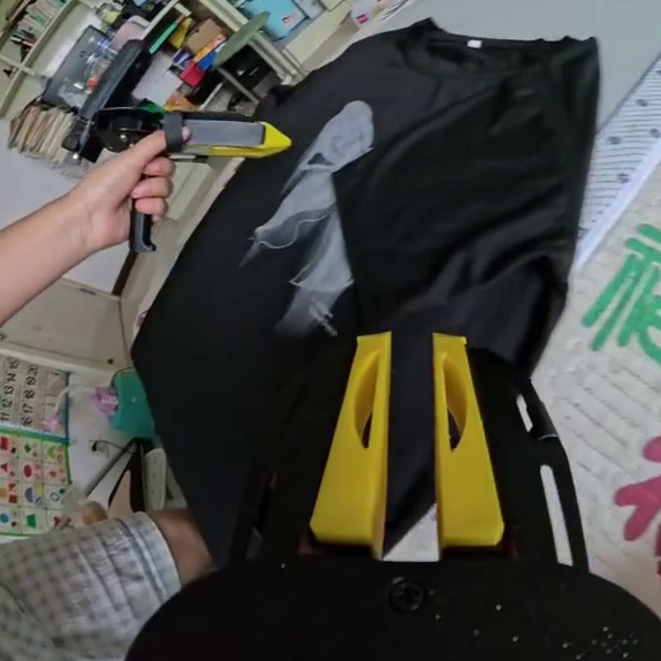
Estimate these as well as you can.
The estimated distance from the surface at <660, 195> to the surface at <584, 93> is 153 mm.
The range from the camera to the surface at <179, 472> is 518 mm.
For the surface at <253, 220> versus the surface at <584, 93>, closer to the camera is the surface at <584, 93>.
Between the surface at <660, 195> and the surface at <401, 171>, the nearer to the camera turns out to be the surface at <660, 195>.
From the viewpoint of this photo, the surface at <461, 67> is 351 mm away.
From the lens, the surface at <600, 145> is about 225 mm away.
